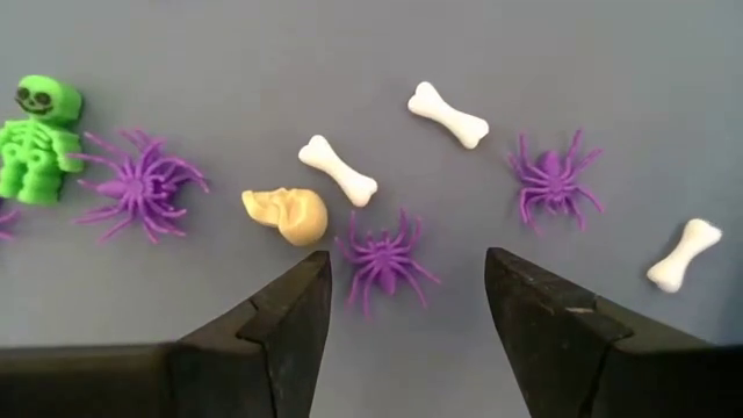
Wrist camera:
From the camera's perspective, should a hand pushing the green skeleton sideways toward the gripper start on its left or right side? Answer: Left.
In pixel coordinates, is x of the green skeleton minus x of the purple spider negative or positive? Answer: Negative.
